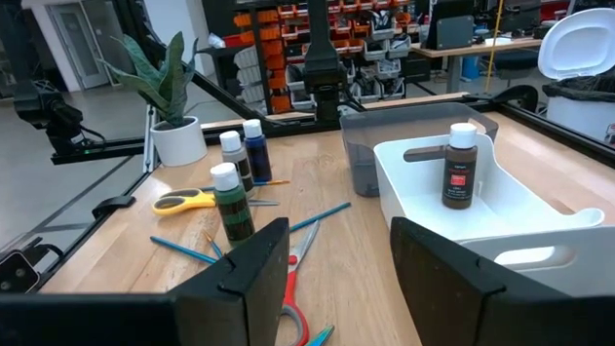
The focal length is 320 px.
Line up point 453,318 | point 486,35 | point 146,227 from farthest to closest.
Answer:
point 486,35, point 146,227, point 453,318

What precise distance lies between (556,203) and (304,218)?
0.30 metres

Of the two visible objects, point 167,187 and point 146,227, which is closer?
point 146,227

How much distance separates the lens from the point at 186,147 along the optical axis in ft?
2.01

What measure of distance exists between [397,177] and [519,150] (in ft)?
0.84

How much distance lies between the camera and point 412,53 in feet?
7.95

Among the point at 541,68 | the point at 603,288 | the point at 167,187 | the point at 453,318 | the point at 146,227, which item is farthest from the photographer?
the point at 541,68

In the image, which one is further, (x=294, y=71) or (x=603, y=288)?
(x=294, y=71)

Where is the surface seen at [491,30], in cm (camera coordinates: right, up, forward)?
(146.2, 112.9, 248.5)

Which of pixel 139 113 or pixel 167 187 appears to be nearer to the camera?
pixel 167 187

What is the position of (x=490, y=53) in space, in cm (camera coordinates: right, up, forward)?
(129.2, 84.6, 221.0)

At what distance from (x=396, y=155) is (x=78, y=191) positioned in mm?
3025

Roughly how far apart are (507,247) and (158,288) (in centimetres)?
32.0

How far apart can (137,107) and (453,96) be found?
14.030 ft

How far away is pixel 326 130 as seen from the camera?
0.70 meters

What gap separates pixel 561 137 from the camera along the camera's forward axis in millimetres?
516

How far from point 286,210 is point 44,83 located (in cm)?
62.1

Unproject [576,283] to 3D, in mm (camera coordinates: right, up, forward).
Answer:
(200, -82, 232)

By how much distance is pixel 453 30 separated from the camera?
2.18 meters

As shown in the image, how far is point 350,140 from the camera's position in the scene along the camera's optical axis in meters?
0.47

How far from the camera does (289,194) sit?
1.539 ft

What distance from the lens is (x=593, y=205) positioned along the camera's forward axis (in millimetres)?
361

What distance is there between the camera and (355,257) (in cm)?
33.2
